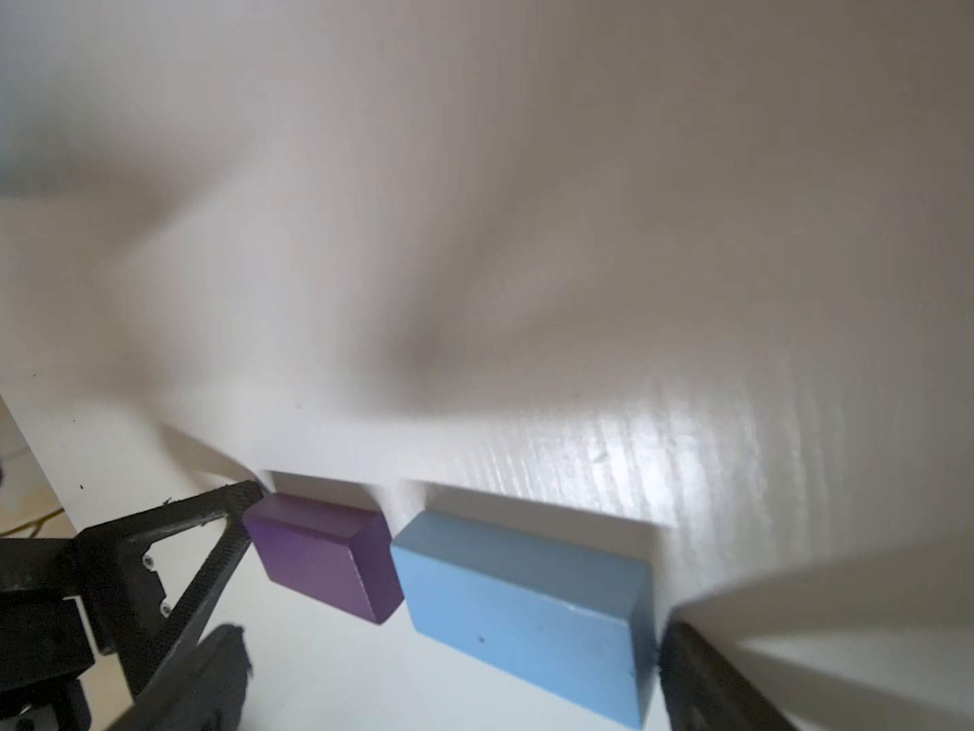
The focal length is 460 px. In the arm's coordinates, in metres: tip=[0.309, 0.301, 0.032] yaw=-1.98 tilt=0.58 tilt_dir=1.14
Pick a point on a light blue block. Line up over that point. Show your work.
Light blue block: at (524, 617)
Going straight down, the gripper lands at: (474, 620)
Offset right in the image: about 0.011 m
Offset up in the image: about 0.008 m
Image right, in the arm's axes = (cos(yaw), sin(yaw)) = (cos(-1.98), sin(-1.98)) = (-0.398, -0.917)
Image up, in the arm's axes = (-sin(yaw), cos(yaw)) = (0.917, -0.398)
Move = offset right * image right + offset up * image up = 0.011 * (-0.398, -0.917) + 0.008 * (0.917, -0.398) = (0.003, -0.013) m
Target = tip + move = (0.309, 0.301) + (0.003, -0.013) = (0.312, 0.288) m
Length of the move = sqrt(0.003^2 + (-0.013)^2) = 0.013 m
Lined up to begin with (within 0.02 m)? 0.013 < 0.02, so yes
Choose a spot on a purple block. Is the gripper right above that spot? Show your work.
Purple block: at (326, 554)
Going straight down, the gripper lands at: (474, 620)
Offset right in the image: about -0.050 m
Offset up in the image: about -0.010 m, after correcting for the viewing angle (in raw pixels, the point is above the landing spot)
Image right, in the arm's axes = (cos(yaw), sin(yaw)) = (cos(-1.98), sin(-1.98)) = (-0.398, -0.917)
Image up, in the arm's axes = (-sin(yaw), cos(yaw)) = (0.917, -0.398)
Move = offset right * image right + offset up * image up = -0.050 * (-0.398, -0.917) + (-0.010) * (0.917, -0.398) = (0.011, 0.050) m
Target = tip + move = (0.309, 0.301) + (0.011, 0.050) = (0.320, 0.351) m
Length of the move = sqrt(0.011^2 + 0.050^2) = 0.051 m
Lined up (within 0.02 m)? 0.051 >= 0.02, so no
